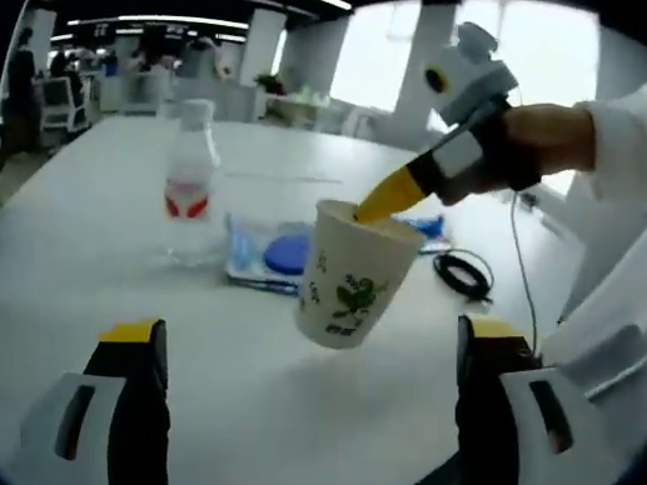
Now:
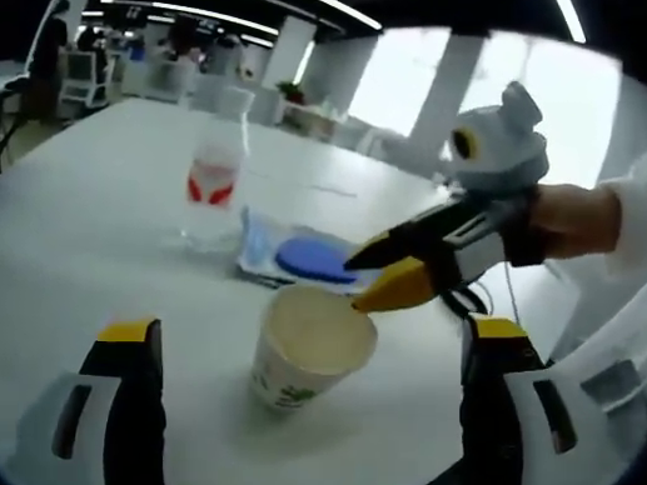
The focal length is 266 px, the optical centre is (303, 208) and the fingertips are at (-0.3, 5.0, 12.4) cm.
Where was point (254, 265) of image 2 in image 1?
[242, 271]
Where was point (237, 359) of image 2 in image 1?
[235, 365]
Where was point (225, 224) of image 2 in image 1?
[209, 234]
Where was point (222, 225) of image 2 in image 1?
[205, 236]
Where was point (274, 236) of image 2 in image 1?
[260, 238]
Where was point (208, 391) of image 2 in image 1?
[210, 400]
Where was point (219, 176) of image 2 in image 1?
[192, 191]
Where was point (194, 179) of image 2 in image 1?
[170, 196]
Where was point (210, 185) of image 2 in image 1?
[186, 200]
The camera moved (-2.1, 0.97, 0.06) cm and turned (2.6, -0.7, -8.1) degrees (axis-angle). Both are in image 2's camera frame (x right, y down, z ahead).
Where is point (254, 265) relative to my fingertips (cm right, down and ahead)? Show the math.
Same point in image 1: (242, 271)
Lens distortion: too large to triangulate
Depth ≈ 28.1 cm
Right of the camera ≈ -5.3 cm
Down from the camera ≈ 6.2 cm
From the fingertips = (right, down, depth) - fingertips = (-5.3, 6.2, 28.1) - (-0.3, 5.0, 12.4) = (-5.0, 1.2, 15.7) cm
Would the fingertips close on that exact spot? no
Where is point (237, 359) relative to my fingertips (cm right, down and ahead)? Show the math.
Same point in image 1: (235, 365)
Lens distortion: too large to triangulate
Depth ≈ 18.3 cm
Right of the camera ≈ -5.3 cm
Down from the camera ≈ 12.0 cm
From the fingertips = (right, down, depth) - fingertips = (-5.3, 12.0, 18.3) - (-0.3, 5.0, 12.4) = (-5.0, 7.0, 5.9) cm
Would the fingertips close on that exact spot? no
